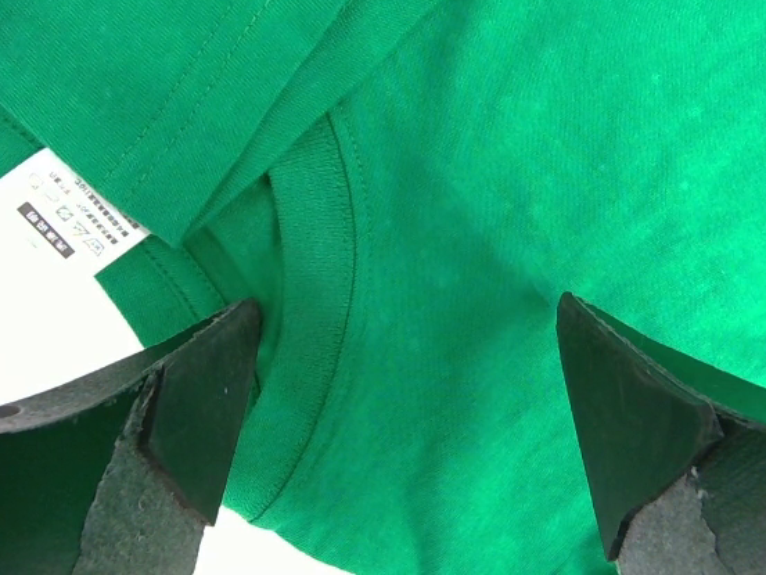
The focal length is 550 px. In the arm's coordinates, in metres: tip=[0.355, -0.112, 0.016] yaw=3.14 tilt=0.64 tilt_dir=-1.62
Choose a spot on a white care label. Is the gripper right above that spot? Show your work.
White care label: pixel (64, 218)
Going straight down, the gripper lands at: (405, 309)
Gap right in the picture: about -0.089 m
Gap up in the picture: about 0.028 m
Picture right, in the arm's axes = (cos(yaw), sin(yaw)) = (cos(3.14), sin(3.14)) = (-1.000, 0.002)
Picture up, in the arm's axes = (-sin(yaw), cos(yaw)) = (-0.002, -1.000)
Move = gap right * picture right + gap up * picture up = -0.089 * (-1.000, 0.002) + 0.028 * (-0.002, -1.000) = (0.089, -0.028) m
New position = tip + move = (0.355, -0.112) + (0.089, -0.028) = (0.444, -0.140) m
Length of the move = sqrt(0.089^2 + (-0.028)^2) = 0.093 m
Lined up (within 0.02 m)? 0.093 >= 0.02, so no
